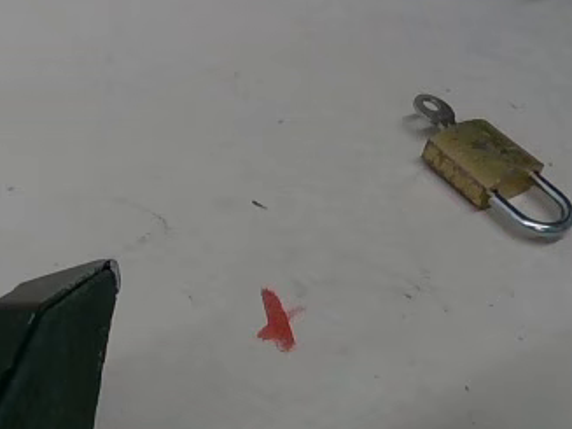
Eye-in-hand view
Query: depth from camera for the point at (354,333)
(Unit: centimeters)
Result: Its depth is about 14.8 cm.
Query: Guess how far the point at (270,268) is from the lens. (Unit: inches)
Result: Approximately 6.3 in.
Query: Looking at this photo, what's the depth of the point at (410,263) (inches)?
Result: The point at (410,263) sits about 6.5 in away.
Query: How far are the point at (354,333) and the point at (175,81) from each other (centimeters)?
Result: 10.4 cm
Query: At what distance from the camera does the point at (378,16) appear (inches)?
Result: 10.0 in from the camera.
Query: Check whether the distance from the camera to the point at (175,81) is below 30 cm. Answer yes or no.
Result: Yes.
